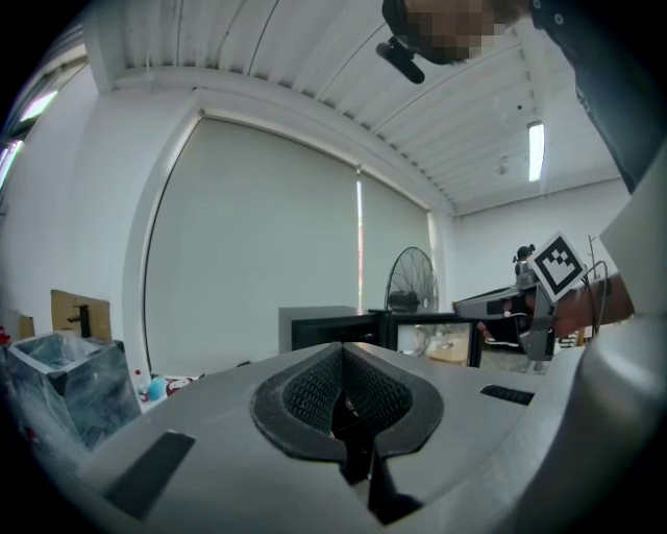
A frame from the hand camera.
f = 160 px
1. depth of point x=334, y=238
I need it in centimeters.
143.7
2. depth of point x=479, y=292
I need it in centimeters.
259.4
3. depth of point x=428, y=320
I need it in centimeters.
52.8
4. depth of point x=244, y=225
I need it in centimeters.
101.6
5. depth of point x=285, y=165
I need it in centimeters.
121.9
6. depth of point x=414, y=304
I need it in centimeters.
101.6
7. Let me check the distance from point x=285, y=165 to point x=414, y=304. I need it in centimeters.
153.4
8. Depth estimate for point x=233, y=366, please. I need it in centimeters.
86.8
